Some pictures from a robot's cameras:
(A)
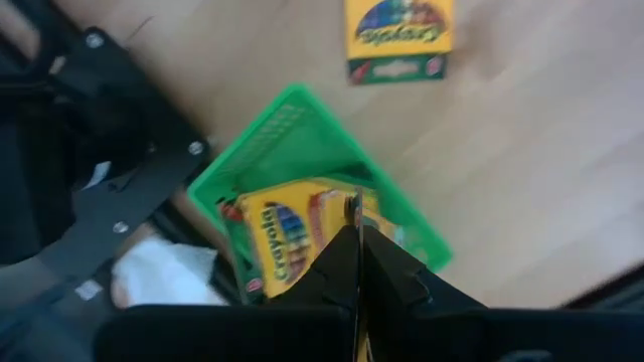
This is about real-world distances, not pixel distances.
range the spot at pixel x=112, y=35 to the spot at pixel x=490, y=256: 358 mm.
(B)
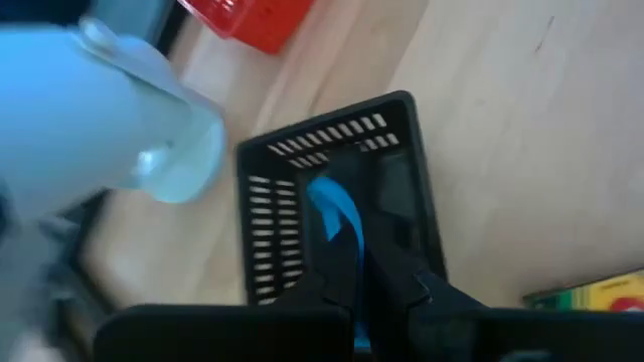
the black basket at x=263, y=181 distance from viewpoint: 215 mm.
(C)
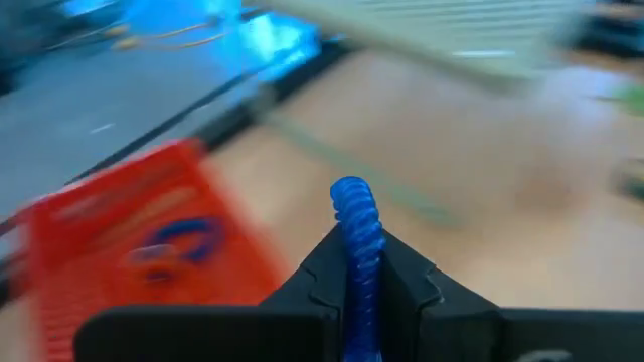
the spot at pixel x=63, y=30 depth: 2125 mm.
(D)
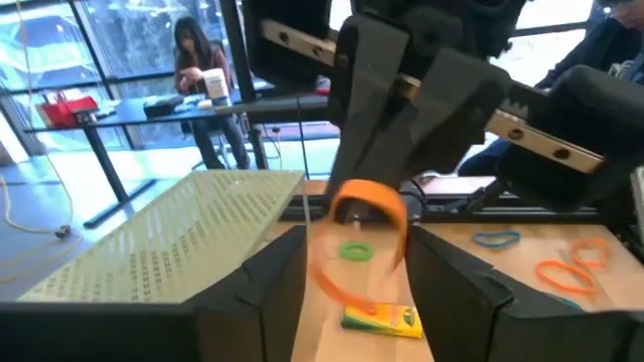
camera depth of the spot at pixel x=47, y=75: 3069 mm.
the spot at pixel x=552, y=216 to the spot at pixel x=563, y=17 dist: 2229 mm.
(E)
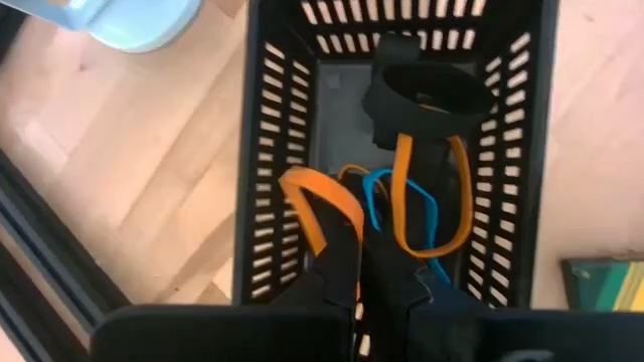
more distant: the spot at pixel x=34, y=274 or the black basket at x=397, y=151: The spot at pixel x=34, y=274.
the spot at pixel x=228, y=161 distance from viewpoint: 199 mm.
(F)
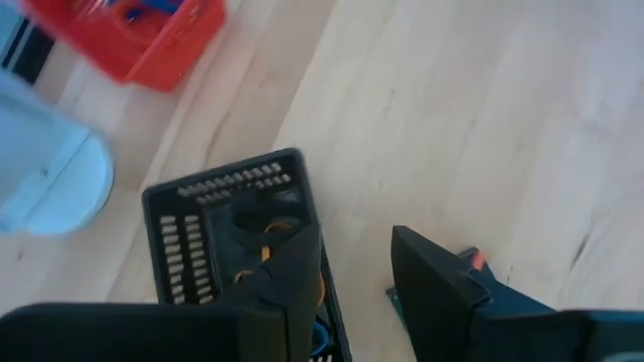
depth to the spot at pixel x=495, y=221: 237 mm.
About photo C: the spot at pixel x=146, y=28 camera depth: 2265 mm.
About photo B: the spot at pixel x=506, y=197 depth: 182 mm.
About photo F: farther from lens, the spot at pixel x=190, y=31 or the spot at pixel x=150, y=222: The spot at pixel x=190, y=31.
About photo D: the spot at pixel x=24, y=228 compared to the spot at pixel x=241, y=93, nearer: The spot at pixel x=241, y=93.
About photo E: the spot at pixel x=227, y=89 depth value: 198 mm.
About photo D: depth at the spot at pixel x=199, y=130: 2410 mm.
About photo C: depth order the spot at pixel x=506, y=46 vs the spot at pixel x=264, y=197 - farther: The spot at pixel x=264, y=197.
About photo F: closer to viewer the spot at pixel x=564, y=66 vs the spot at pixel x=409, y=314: The spot at pixel x=409, y=314.
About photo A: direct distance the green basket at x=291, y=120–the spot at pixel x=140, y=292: 233 mm.
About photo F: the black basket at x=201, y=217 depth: 260 mm.
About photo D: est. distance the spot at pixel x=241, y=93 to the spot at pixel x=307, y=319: 773 mm.
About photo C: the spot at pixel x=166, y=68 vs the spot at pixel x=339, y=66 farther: The spot at pixel x=166, y=68.
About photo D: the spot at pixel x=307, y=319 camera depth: 433 mm.
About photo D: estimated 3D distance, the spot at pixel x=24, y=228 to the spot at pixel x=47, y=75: 1561 mm.
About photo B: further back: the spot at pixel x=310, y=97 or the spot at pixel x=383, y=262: The spot at pixel x=310, y=97.
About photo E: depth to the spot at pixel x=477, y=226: 149 mm.
